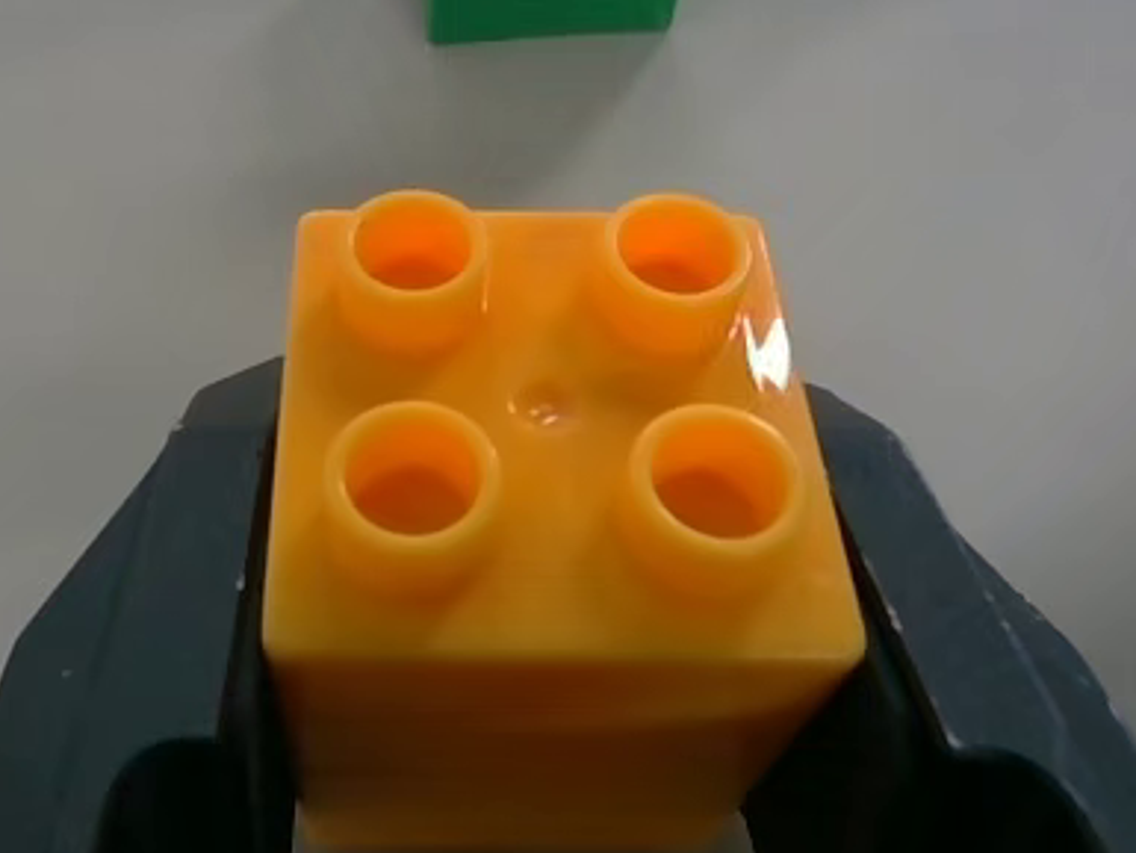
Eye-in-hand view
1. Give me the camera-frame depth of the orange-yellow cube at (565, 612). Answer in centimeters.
It's roughly 6.3 cm from the lens.
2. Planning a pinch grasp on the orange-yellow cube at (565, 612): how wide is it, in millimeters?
Around 32 mm, I'd say.
